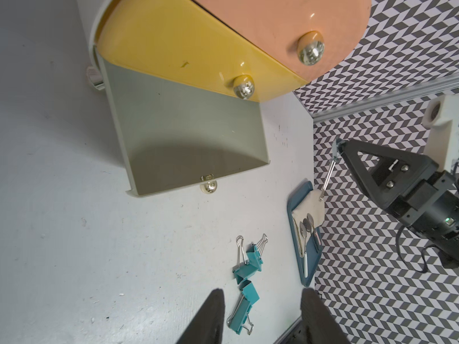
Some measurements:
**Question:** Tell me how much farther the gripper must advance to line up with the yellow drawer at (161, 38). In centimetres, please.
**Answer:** 9.3 centimeters

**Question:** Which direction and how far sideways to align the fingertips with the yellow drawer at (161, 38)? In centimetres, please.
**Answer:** left by 6.1 centimeters

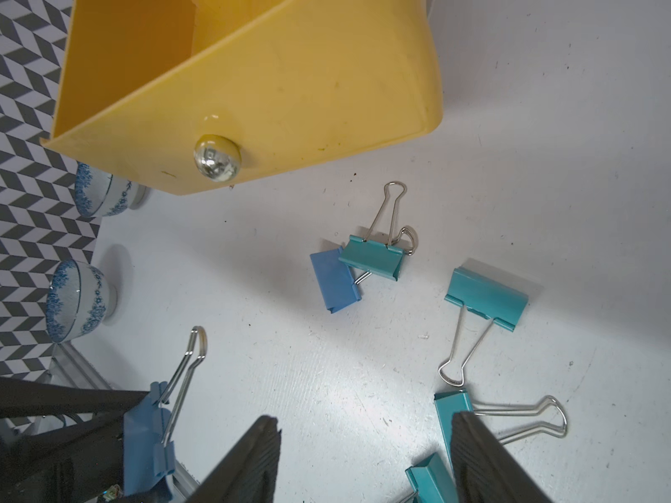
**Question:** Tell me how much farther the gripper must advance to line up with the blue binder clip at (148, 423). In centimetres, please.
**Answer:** 3.8 centimeters

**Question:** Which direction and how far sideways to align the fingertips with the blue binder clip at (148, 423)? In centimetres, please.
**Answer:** left by 11.0 centimeters

